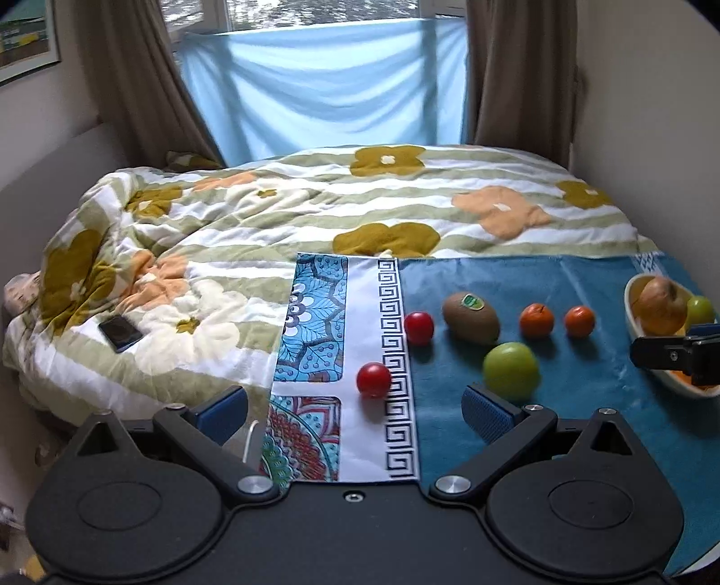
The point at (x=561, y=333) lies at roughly 12.7 in from the camera.
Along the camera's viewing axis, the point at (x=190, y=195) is 39.4 in out.
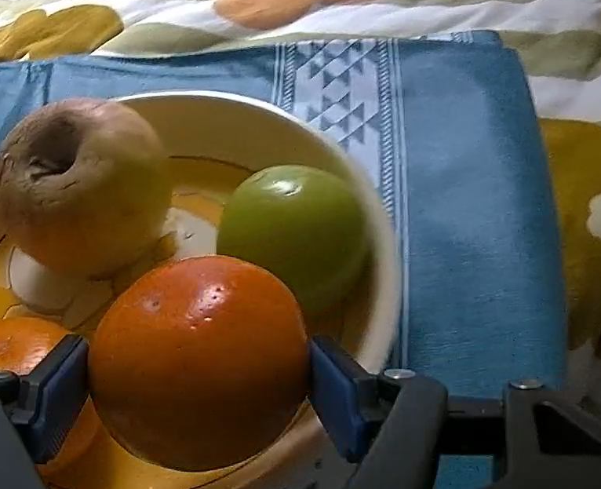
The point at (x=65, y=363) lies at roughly 4.4 in from the camera.
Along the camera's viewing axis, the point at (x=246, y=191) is 8.2 in out.
